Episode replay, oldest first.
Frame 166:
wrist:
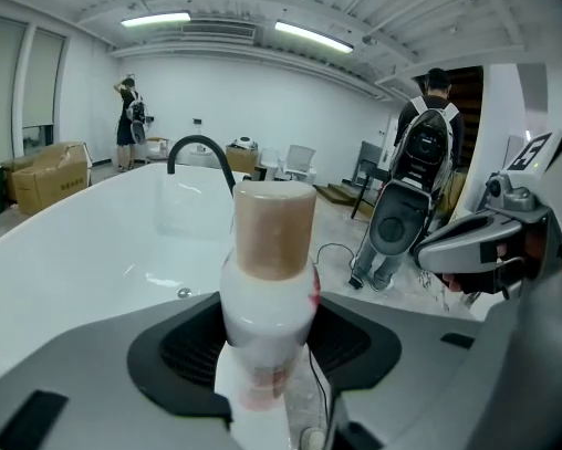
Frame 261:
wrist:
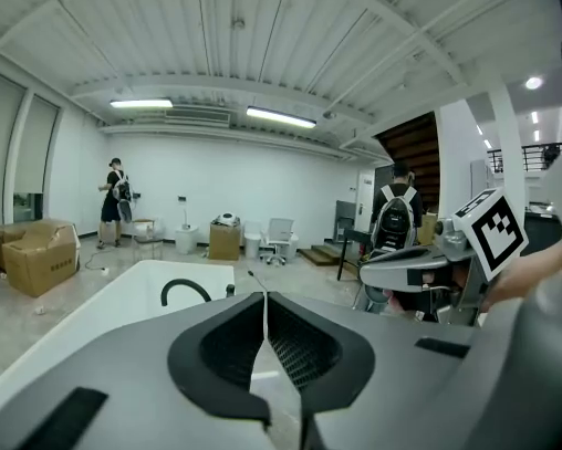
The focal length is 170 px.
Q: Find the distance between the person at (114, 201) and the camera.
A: 7.2ft or so.
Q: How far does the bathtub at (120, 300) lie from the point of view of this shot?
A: Maybe 2.2ft.
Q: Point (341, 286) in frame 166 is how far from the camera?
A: About 4.2ft from the camera.
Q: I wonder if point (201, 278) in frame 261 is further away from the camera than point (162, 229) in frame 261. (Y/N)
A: N
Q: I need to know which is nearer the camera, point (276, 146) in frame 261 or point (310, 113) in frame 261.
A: It's point (310, 113) in frame 261.
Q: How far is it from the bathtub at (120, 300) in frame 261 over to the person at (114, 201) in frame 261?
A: Roughly 9.0ft in a straight line.
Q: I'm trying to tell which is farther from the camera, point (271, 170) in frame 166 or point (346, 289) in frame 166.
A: Farther: point (271, 170) in frame 166
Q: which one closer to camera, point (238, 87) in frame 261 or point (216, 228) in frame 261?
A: Point (238, 87) in frame 261 sits closer.
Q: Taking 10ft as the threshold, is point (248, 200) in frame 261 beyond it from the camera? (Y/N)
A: Y
